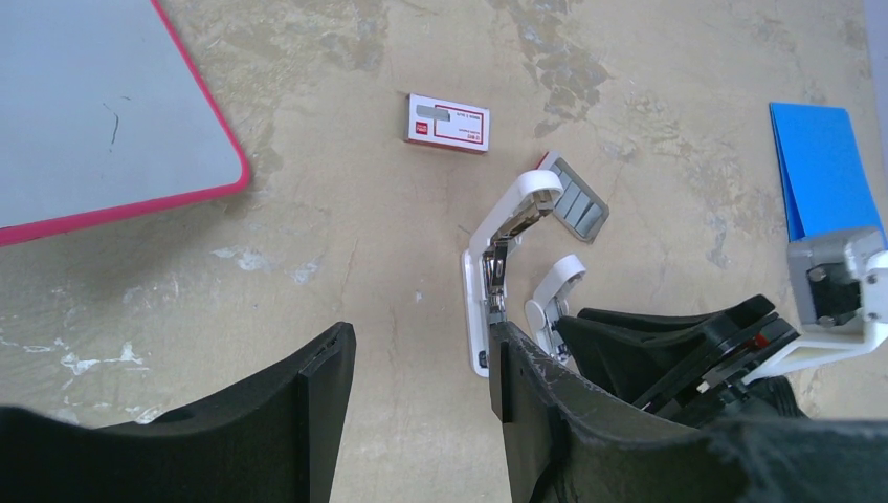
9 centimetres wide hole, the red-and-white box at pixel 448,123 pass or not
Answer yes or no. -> Yes.
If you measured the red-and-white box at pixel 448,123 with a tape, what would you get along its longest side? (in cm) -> ~6.9 centimetres.
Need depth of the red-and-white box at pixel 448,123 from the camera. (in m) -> ~0.359 metres.
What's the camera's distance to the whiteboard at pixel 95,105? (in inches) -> ~8.5 inches.
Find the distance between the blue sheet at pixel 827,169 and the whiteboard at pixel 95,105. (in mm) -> ~732 millimetres.
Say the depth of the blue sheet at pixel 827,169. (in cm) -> ~55.9 centimetres.
